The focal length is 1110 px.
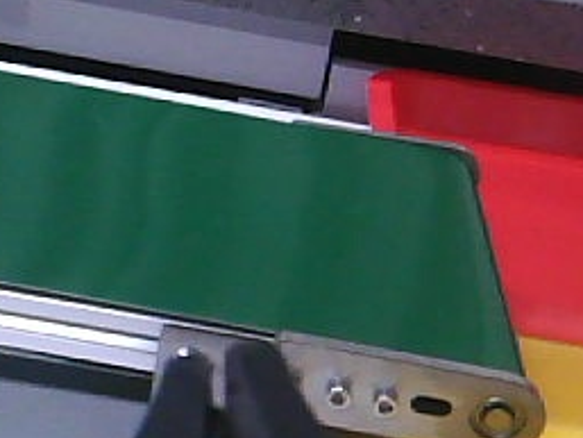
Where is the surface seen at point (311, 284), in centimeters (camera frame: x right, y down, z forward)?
(0.6, 2.1, 36.2)

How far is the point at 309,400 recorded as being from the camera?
0.336 metres

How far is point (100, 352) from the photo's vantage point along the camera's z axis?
0.339 meters

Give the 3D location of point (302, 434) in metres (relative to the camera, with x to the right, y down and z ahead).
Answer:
(0.001, 0.018, 0.096)

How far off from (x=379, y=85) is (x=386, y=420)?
0.316 m

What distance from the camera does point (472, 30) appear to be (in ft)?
1.999

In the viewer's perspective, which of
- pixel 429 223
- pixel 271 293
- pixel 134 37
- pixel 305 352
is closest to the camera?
pixel 305 352

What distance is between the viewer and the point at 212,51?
655 mm

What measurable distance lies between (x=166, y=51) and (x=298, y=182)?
0.265 m

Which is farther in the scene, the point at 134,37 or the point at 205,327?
the point at 134,37

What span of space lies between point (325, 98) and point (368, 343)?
1.125ft

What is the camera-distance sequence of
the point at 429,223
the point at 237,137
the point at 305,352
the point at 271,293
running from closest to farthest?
the point at 305,352 → the point at 271,293 → the point at 429,223 → the point at 237,137

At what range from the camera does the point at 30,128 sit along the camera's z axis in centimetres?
42.4

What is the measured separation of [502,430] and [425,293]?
5.3cm

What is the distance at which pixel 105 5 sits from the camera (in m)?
0.644

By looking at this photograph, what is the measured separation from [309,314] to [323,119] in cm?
32.3

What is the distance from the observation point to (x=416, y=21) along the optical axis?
61.1 cm

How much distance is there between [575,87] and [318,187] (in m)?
0.273

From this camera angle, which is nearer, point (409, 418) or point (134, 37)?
point (409, 418)

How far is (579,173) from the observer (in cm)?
63.6

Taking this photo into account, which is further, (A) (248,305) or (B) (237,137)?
(B) (237,137)

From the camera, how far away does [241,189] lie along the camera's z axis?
0.410 m

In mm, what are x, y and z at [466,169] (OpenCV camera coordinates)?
(71, -21, 456)
